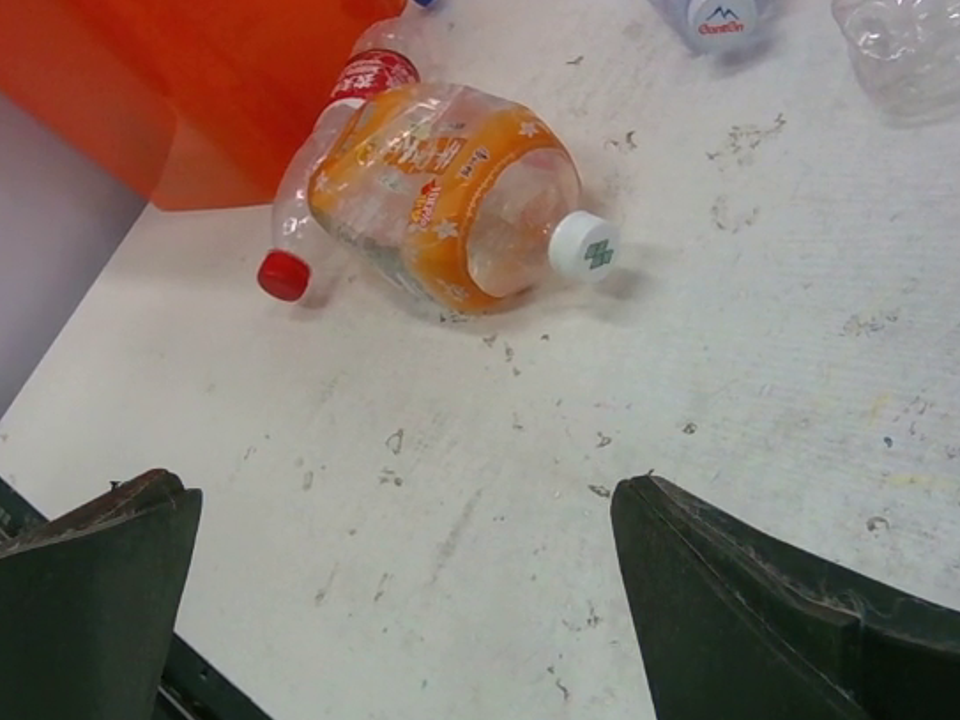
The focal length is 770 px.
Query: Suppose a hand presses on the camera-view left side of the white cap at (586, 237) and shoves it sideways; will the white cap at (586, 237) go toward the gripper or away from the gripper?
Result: away from the gripper
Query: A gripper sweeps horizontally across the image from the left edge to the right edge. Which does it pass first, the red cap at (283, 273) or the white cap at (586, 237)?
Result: the red cap
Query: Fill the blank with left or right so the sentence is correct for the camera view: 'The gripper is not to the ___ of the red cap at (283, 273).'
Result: left
